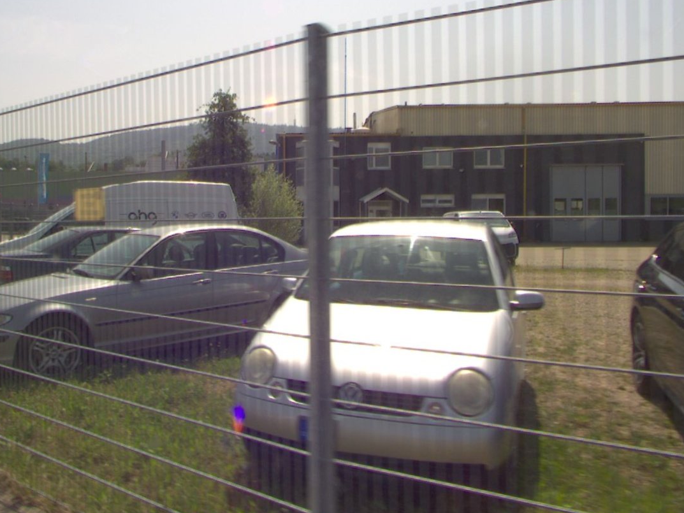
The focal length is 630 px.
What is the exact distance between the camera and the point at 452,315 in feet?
13.0

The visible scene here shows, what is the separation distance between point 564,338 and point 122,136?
23.8 feet

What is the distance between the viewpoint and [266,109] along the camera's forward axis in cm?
223

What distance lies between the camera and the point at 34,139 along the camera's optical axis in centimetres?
314

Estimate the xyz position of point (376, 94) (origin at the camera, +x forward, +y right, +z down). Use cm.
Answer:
(203, 11, -50)

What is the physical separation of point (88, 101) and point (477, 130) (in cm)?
3931

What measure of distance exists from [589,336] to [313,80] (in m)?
7.72

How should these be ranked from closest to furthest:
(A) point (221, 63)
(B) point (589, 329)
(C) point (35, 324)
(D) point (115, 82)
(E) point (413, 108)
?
(A) point (221, 63), (D) point (115, 82), (C) point (35, 324), (B) point (589, 329), (E) point (413, 108)

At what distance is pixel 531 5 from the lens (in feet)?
5.80

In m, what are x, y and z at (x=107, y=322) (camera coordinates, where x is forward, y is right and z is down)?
(5.77, -2.24, 0.61)

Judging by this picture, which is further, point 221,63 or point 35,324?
point 35,324

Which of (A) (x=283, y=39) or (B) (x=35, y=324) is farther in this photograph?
(B) (x=35, y=324)

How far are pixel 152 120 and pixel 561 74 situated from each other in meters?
1.60

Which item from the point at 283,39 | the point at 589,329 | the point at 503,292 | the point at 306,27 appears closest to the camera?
the point at 306,27

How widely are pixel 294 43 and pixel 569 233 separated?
41.5 meters

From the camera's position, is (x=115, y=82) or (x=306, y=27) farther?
(x=115, y=82)

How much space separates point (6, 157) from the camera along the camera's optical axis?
10.9 ft

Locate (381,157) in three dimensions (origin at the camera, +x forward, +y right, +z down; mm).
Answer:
(2069, 124, -311)

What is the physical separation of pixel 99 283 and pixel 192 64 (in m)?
3.89

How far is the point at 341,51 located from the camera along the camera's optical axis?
2068mm

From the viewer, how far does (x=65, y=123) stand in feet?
9.67

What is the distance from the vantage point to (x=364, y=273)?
206cm

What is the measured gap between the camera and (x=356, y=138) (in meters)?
39.3
